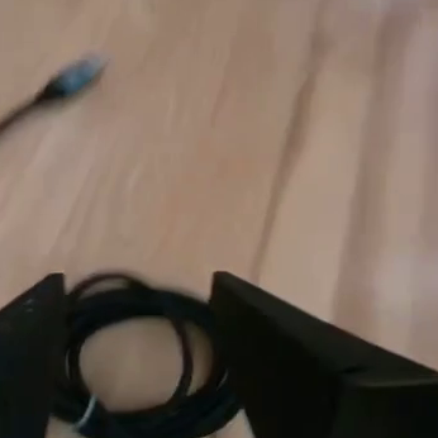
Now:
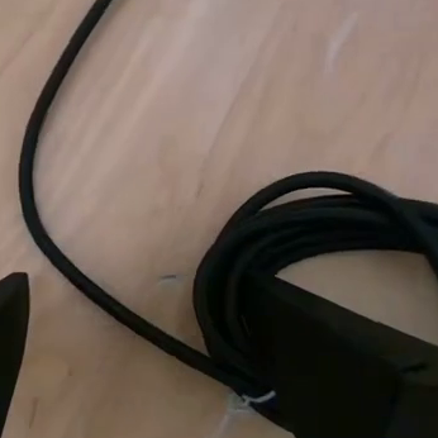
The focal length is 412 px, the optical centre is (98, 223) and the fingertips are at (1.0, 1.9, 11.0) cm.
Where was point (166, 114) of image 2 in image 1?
[20, 230]
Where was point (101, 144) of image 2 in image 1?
out of view
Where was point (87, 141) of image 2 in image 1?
out of view
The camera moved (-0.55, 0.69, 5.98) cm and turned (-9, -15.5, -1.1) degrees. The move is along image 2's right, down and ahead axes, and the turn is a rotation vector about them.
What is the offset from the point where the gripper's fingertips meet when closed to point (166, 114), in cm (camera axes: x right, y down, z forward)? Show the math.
Match in image 1: (20, 230)
Lens distortion: small
Corrected for the turn = (20, 230) rotated by (9, 15.5, 1.1) degrees = (133, 164)
Disparity in y = 164 - 114 = 50 px
Pixels from centre = 164 - 223 = -59 px
Depth = (focal length * move down - pixels from centre * move ahead) / disparity = (412 * 0.69 - (-59) * 5.98) / 50 = (284.28 - (-352.82)) / 50 = 637.1 / 50 = 12.7 cm
Right of the camera = (x - centre x) * depth / focal length = (166 - 98) * 12.7 / 412 = 2.1 cm
Down from the camera = (y - centre y) * depth / focal length = (114 - 223) * 12.7 / 412 = -3.4 cm
From the fingertips = (right, down, depth) - fingertips = (2.1, -3.4, 12.7) - (1.0, 1.9, 11.0) = (1.1, -5.3, 1.7) cm
Is that point where the fingertips would close? no
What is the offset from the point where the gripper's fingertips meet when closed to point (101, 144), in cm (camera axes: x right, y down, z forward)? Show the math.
Match in image 1: out of view, so can't triangulate
Estimated depth ≈ 12.6 cm
Right of the camera = (x - centre x) * depth / focal length = (101 - 98) * 12.6 / 412 = 0.1 cm
Down from the camera = (y - centre y) * depth / focal length = (144 - 223) * 12.6 / 412 = -2.4 cm
From the fingertips = (right, down, depth) - fingertips = (0.1, -2.4, 12.6) - (1.0, 1.9, 11.0) = (-0.9, -4.3, 1.6) cm
Is that point where the fingertips would close? no
